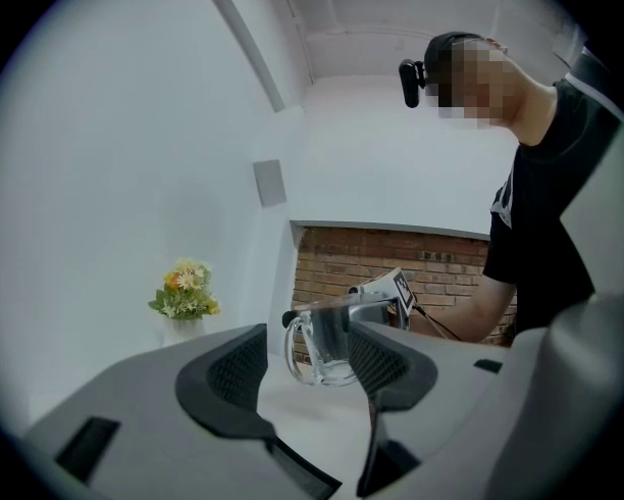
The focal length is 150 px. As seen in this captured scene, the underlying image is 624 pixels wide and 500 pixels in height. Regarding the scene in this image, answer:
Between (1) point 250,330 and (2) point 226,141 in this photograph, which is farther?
(2) point 226,141

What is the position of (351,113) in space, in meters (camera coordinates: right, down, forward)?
(0.286, -0.982, 0.885)

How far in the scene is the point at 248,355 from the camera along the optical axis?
66mm

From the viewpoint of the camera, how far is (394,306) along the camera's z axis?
0.189 m

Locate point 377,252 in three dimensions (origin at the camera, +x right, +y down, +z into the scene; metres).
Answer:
(0.352, 0.013, 0.789)

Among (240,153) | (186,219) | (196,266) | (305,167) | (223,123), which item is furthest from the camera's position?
(305,167)

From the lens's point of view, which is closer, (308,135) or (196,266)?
(196,266)

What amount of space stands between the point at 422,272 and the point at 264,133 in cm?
114.0

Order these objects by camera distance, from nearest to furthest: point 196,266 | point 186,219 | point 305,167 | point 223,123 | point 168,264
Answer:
point 196,266, point 168,264, point 186,219, point 223,123, point 305,167

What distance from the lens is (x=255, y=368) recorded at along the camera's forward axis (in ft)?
0.234

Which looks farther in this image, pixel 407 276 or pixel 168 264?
pixel 407 276

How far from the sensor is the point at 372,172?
747 millimetres

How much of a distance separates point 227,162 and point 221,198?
15.6cm

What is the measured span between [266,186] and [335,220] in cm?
38.5

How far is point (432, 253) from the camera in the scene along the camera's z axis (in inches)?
28.10

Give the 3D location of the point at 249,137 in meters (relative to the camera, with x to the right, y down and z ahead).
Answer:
(-0.301, -0.551, 0.622)

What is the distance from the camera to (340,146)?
2.732 feet

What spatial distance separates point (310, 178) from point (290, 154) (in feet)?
0.557

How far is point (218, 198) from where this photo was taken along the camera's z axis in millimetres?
520

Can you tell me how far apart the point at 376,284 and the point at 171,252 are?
53.7 centimetres

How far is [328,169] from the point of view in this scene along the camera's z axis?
811mm

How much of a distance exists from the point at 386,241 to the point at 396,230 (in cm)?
9.1

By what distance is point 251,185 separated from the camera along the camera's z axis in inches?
27.14
